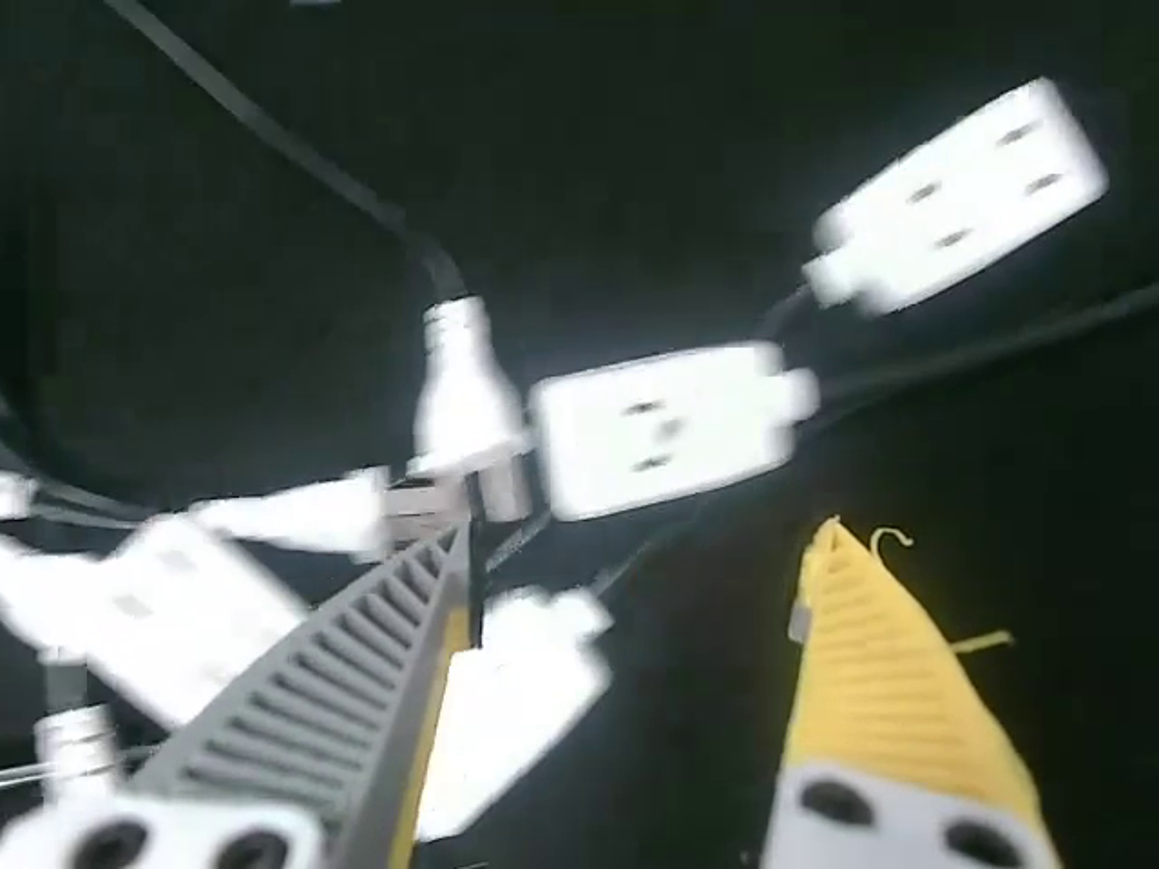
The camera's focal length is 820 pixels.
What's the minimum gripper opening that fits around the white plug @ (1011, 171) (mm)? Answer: It's about 31 mm across.
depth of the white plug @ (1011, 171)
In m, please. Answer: The white plug @ (1011, 171) sits about 0.184 m away.
